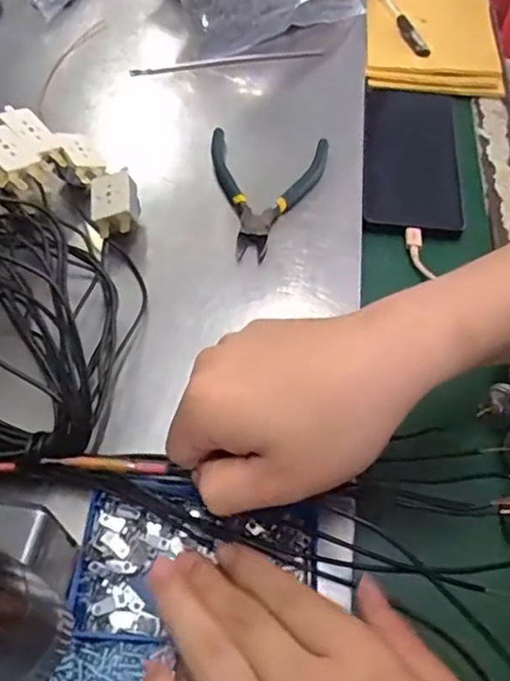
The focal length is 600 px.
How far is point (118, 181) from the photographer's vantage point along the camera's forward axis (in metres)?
0.403

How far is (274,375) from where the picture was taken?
0.826 ft

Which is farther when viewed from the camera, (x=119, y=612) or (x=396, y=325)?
(x=119, y=612)

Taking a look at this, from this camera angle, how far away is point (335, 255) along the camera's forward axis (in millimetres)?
417

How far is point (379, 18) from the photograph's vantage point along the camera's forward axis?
617 millimetres

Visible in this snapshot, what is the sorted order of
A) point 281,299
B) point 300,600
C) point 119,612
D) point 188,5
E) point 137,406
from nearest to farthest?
point 300,600, point 119,612, point 137,406, point 281,299, point 188,5

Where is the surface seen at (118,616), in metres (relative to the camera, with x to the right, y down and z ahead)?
(-0.063, 0.128, 0.290)

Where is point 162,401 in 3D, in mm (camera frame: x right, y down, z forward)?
(-54, 35, 354)

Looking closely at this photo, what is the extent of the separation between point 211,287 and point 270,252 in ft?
0.158

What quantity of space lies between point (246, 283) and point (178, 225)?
71 millimetres

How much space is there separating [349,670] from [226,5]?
520 mm

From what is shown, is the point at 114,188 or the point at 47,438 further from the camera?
the point at 114,188

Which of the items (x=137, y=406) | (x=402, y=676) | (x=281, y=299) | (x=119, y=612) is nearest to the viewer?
(x=402, y=676)

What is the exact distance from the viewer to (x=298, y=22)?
547 millimetres

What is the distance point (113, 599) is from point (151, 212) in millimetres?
257

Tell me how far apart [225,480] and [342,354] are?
0.240 ft

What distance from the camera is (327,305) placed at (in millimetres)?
397

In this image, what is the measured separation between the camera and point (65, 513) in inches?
13.28

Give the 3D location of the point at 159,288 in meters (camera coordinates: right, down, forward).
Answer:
(-0.063, -0.035, 0.401)

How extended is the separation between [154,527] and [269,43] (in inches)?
17.32

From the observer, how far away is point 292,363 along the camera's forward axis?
0.253 metres

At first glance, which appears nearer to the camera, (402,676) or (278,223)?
(402,676)

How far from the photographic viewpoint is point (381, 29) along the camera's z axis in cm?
61.4
